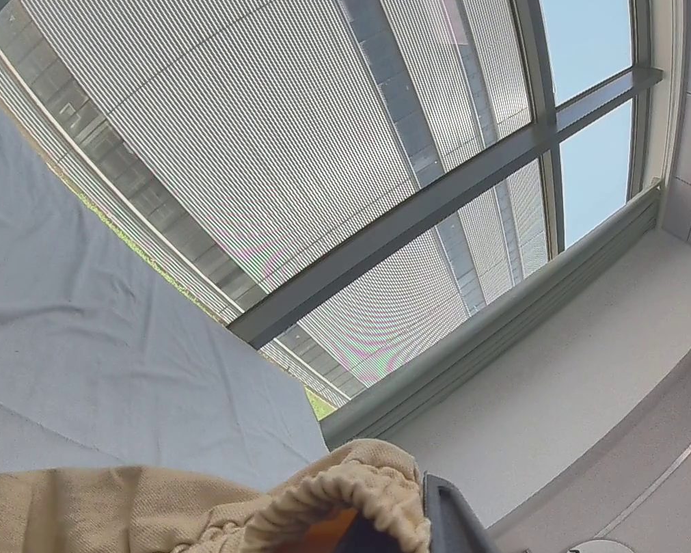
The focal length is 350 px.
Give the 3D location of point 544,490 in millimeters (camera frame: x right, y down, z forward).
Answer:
(1030, 1152, 1500)

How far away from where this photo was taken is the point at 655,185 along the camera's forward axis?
1.76 m

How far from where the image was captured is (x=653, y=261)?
1.84 m

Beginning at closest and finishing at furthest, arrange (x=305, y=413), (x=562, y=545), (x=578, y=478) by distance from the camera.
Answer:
(x=305, y=413), (x=562, y=545), (x=578, y=478)

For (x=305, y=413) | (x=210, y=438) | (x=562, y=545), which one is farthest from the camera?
(x=562, y=545)

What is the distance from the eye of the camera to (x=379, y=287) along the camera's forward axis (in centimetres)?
156.4

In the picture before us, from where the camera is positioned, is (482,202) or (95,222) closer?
(95,222)

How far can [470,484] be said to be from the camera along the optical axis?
63.42 inches

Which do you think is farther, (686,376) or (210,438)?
(686,376)

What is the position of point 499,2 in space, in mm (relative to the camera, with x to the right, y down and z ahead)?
(559, -1102, 1110)

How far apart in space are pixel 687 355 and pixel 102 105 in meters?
2.91

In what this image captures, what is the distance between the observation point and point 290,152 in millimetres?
1206

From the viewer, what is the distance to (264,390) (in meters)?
1.21

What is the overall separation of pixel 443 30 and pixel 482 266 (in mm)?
1126

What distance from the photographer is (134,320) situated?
0.81 m

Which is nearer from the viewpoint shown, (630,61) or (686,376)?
(630,61)

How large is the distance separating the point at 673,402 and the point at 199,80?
10.491ft

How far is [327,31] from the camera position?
1.02m

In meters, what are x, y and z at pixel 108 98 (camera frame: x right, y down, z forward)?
(-0.700, -0.511, 0.890)

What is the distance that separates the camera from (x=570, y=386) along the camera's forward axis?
1.68m

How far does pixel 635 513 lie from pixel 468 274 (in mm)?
1966

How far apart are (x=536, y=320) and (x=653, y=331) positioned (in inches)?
29.16

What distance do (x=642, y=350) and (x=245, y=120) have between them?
228.3 centimetres
